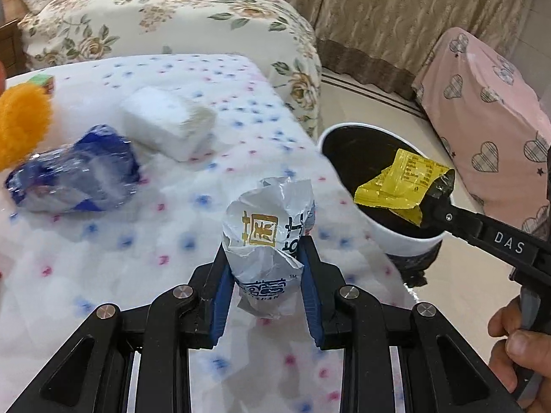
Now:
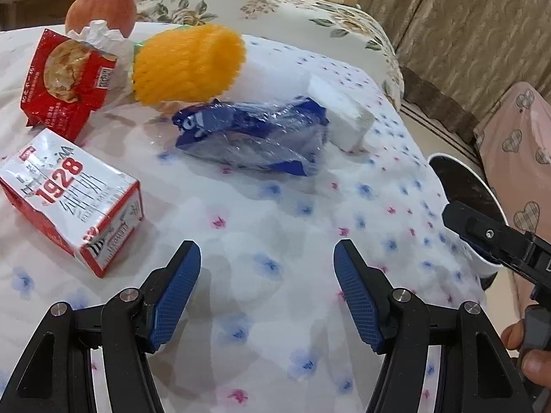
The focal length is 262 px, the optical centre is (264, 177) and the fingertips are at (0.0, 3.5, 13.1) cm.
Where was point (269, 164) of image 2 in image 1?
[72, 207]
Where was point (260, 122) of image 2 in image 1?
[48, 172]
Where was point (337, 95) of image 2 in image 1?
[168, 103]
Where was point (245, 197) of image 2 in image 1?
[69, 241]
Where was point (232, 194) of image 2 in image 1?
[59, 240]
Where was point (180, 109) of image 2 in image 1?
[11, 171]
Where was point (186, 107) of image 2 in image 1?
[14, 168]
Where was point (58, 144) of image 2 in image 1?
out of view
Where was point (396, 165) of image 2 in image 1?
[253, 159]
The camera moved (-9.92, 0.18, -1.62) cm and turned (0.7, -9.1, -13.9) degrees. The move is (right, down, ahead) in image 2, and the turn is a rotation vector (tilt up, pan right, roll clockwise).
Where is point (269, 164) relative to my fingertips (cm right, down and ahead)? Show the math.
Same point in image 1: (72, 207)
Lens distortion: too large to triangulate
Estimated depth ~ 16.1 cm
Right of the camera = (x - centre x) * depth / focal length = (269 - 264) * 16.1 / 262 = 0.3 cm
Down from the camera = (y - centre y) * depth / focal length = (164 - 177) * 16.1 / 262 = -0.8 cm
Offset = (right, down, depth) - fingertips = (0.3, -0.8, 16.1) - (0.0, 3.5, 13.1) = (0.3, -4.3, 3.0) cm
Between the fingers? no
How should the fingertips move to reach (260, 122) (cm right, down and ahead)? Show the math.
Same point in image 1: (48, 172)
Lens distortion: too large to triangulate
Estimated depth ~ 14.7 cm
Right of the camera = (x - centre x) * depth / focal length = (260 - 264) * 14.7 / 262 = -0.2 cm
Down from the camera = (y - centre y) * depth / focal length = (122 - 177) * 14.7 / 262 = -3.1 cm
Offset = (right, down, depth) - fingertips = (-0.2, -3.1, 14.7) - (0.0, 3.5, 13.1) = (-0.2, -6.6, 1.6) cm
Between the fingers? no
